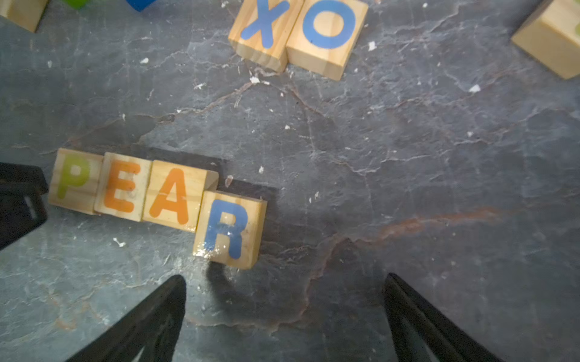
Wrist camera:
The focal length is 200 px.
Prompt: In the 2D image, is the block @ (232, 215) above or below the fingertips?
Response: above

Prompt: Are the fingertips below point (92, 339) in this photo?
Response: no

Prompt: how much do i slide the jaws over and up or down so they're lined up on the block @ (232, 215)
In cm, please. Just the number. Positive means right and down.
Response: (-2.5, -3.1)

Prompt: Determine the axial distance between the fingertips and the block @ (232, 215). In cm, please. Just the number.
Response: 1.3

